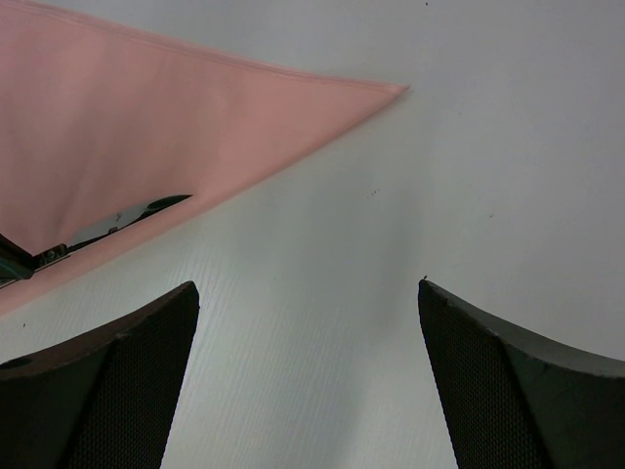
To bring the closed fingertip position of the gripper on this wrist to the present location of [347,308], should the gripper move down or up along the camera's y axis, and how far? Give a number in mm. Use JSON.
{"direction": "down", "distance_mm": 42}

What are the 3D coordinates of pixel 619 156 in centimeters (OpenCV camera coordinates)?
(27.7, -7.1, 33.9)

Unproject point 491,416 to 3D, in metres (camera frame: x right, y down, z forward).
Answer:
(0.043, 0.043, 0.090)

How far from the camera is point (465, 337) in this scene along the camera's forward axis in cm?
10.4

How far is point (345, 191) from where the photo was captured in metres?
0.349

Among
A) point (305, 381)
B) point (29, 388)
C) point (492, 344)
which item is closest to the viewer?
point (29, 388)

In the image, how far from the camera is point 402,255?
1.104 ft

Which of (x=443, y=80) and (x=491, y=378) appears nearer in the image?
(x=491, y=378)

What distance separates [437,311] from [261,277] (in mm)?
231

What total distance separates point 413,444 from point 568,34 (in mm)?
400

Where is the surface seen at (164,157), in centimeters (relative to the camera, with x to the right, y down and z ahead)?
(-14.0, -7.4, 36.4)

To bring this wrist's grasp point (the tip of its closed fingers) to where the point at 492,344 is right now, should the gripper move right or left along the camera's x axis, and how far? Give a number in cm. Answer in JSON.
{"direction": "right", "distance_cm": 4.5}

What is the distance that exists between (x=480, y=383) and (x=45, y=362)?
9.9 centimetres

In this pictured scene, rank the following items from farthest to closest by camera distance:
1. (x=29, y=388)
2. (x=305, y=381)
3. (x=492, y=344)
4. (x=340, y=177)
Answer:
(x=340, y=177), (x=305, y=381), (x=492, y=344), (x=29, y=388)

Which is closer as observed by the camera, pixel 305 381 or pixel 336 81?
pixel 305 381

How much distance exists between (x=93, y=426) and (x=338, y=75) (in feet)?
1.165

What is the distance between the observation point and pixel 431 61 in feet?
1.194

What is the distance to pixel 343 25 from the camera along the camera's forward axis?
1.232ft

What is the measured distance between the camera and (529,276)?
1.072 feet

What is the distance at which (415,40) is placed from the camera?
36.8 centimetres

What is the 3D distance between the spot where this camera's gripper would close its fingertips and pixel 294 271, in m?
0.192

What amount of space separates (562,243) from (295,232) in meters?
0.234

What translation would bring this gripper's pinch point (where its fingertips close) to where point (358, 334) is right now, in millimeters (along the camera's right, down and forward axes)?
(43, 64, 179)

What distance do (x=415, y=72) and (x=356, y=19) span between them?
8.1cm

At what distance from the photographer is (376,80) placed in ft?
1.194

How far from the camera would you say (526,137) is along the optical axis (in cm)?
34.7

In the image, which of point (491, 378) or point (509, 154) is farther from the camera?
point (509, 154)
